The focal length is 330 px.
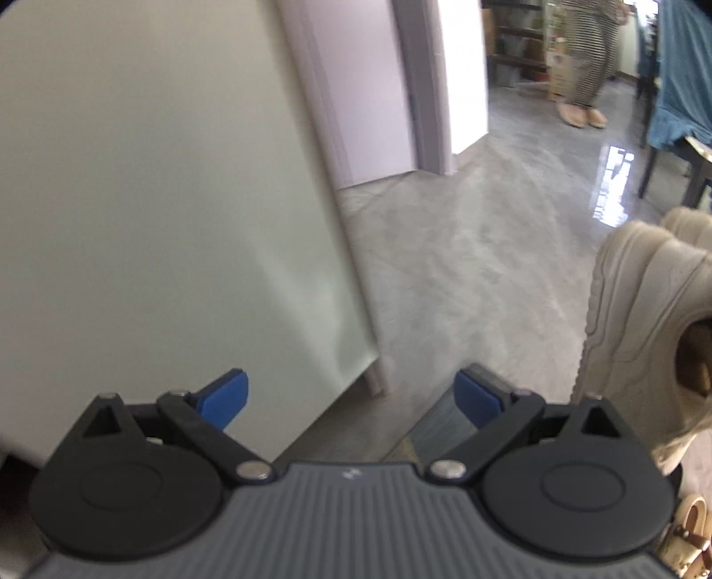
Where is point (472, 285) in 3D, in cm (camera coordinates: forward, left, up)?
(82.4, -30.8, 3.1)

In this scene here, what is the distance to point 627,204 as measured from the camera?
0.908 metres

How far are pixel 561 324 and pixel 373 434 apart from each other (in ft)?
1.736

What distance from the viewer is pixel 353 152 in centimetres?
110.6

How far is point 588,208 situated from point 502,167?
382 mm

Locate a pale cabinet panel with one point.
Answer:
(156, 201)

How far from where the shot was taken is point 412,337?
0.760m

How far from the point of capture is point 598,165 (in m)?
1.084

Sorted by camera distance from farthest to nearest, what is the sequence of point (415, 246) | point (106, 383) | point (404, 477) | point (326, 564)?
1. point (415, 246)
2. point (106, 383)
3. point (404, 477)
4. point (326, 564)

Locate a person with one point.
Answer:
(583, 67)

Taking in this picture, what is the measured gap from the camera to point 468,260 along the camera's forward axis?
881 mm

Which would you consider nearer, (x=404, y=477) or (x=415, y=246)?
(x=404, y=477)

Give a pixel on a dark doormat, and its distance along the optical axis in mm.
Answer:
(441, 428), 606 mm

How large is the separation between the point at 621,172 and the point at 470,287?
1.063 m

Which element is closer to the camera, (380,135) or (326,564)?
(326,564)

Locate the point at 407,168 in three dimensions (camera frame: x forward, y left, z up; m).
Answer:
(1.192, -0.202, 0.493)

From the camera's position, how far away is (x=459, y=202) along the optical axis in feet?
3.420

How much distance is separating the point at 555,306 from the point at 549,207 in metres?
0.434

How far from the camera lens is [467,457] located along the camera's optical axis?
6.4 cm

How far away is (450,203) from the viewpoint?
3.436 ft
